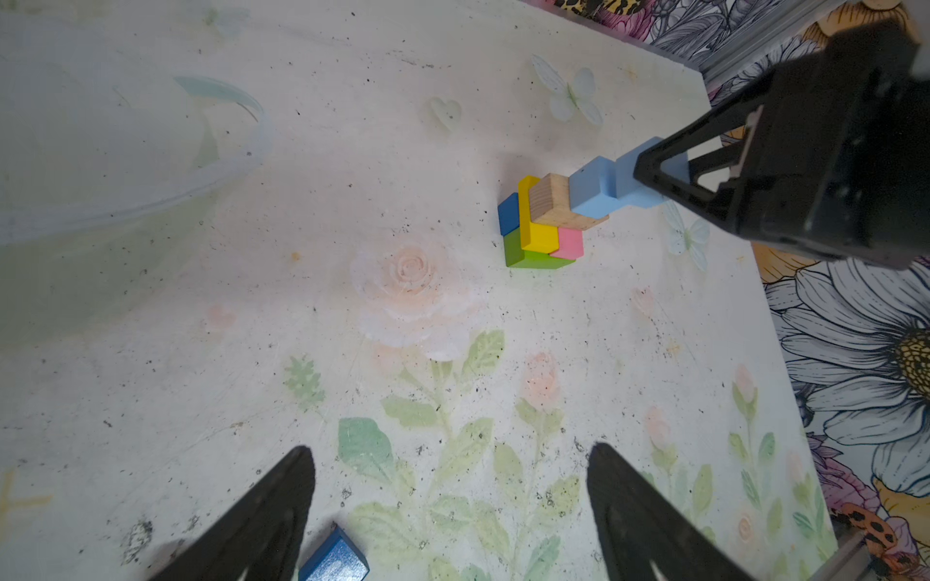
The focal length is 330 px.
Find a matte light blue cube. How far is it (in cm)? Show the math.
Position in the image: (592, 182)
Opposite edges: (588, 162), (598, 219)
Size in the image = √((598 - 588)² + (219 - 162)²) = 58 px
Physical size ≈ 4.3 cm
Distance from the camera = focal length · physical size / size in the image = 330 · 4.3 / 58 = 24.5 cm
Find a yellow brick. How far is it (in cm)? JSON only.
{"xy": [537, 236], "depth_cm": 27.8}
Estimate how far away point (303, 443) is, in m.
0.21
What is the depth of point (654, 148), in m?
0.19
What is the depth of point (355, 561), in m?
0.20
